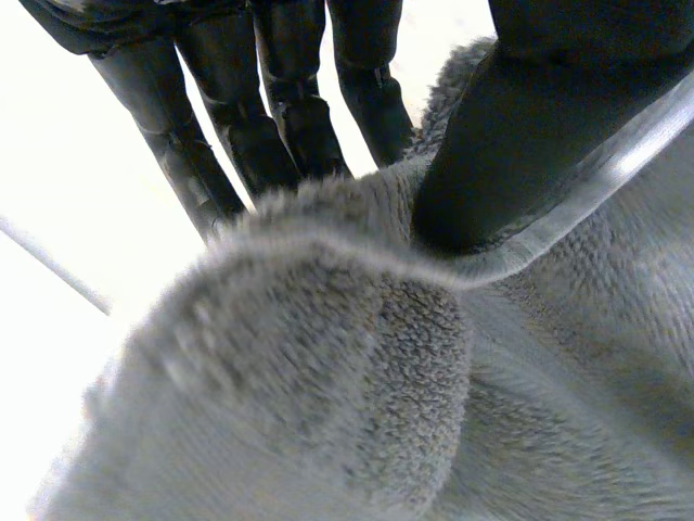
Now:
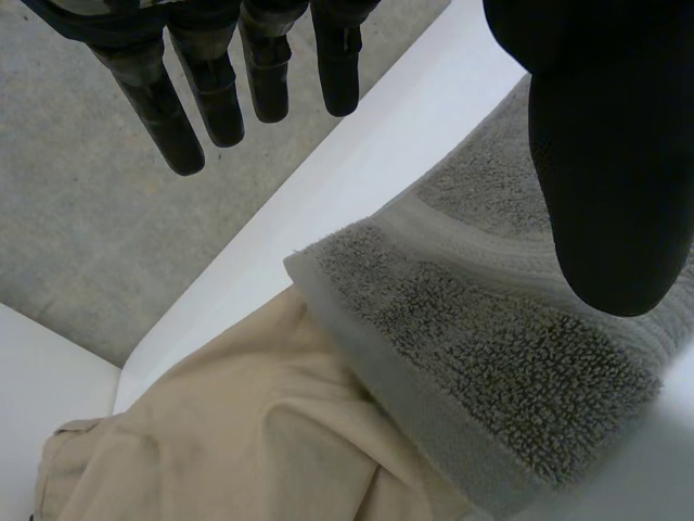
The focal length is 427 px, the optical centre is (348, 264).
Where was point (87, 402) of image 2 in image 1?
out of view
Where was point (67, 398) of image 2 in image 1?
out of view
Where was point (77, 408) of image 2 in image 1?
out of view
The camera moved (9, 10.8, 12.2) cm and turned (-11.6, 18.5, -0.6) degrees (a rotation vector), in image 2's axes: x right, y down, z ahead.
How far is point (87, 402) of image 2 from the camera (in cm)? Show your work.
Same point in image 1: out of view, so can't triangulate
Depth ≈ 54.3 cm
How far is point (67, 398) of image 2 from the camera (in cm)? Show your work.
Same point in image 1: out of view, so can't triangulate
Depth ≈ 52.7 cm
